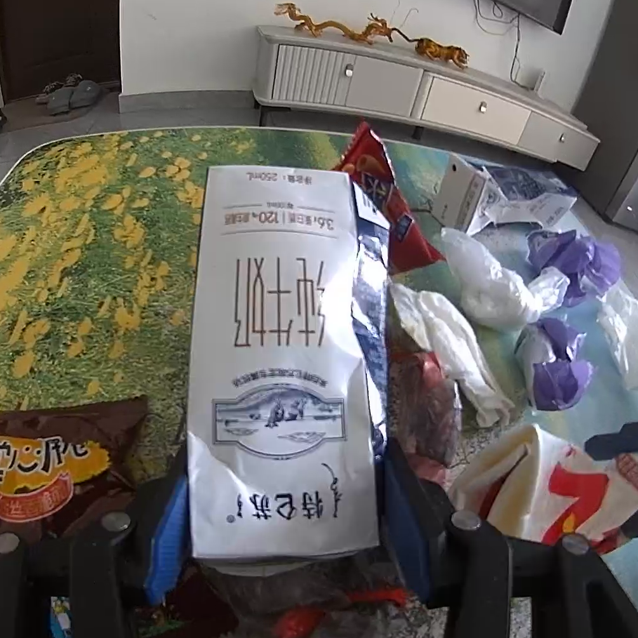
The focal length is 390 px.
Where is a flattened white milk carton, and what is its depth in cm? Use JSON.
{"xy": [281, 322], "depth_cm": 10.9}
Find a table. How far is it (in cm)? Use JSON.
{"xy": [55, 271], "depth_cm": 19.3}
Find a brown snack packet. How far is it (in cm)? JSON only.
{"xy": [43, 469], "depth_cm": 10.3}
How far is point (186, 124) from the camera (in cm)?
135.0
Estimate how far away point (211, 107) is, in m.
1.471
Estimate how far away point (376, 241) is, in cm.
12.8
